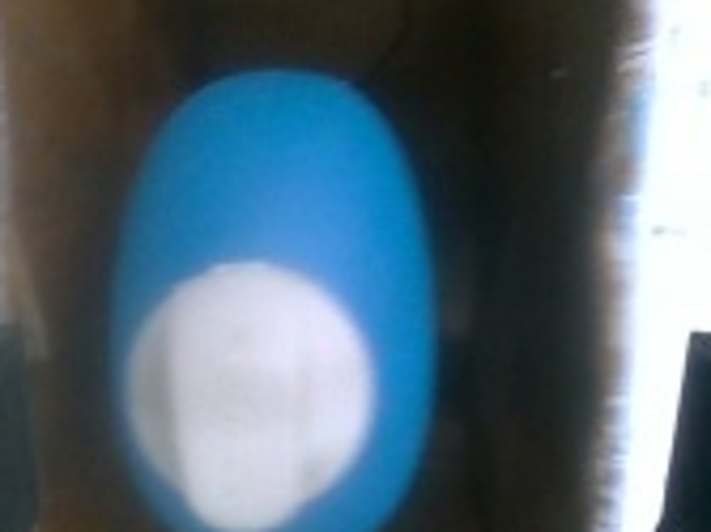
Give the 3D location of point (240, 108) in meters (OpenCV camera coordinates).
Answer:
(-0.020, -0.026, 0.155)

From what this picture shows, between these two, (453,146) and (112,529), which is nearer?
(112,529)

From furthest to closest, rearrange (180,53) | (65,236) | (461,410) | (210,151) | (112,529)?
(461,410) > (180,53) > (112,529) > (65,236) > (210,151)

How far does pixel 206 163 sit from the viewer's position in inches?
5.80

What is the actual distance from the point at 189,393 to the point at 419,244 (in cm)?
5.2

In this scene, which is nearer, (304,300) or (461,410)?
(304,300)

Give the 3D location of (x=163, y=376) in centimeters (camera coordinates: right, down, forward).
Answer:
(-2.6, 1.5, 12.4)

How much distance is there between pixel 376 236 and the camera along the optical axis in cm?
14.5

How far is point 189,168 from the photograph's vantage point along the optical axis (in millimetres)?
148

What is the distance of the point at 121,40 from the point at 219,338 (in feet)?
0.37

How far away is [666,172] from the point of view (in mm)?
312

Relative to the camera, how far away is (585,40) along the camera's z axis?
0.16 m

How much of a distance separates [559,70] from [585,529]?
0.08 metres

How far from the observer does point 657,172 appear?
0.31 meters

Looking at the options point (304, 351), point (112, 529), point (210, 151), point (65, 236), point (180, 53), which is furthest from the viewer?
point (180, 53)

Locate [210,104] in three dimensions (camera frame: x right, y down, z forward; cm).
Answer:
(-2.5, -2.7, 15.8)

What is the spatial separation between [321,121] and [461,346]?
0.17 metres

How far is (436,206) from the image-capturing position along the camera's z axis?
0.31 meters

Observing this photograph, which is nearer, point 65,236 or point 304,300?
point 304,300

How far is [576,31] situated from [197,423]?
0.09m

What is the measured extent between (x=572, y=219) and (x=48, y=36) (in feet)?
0.32

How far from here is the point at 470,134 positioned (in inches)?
12.11

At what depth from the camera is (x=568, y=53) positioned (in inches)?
6.73
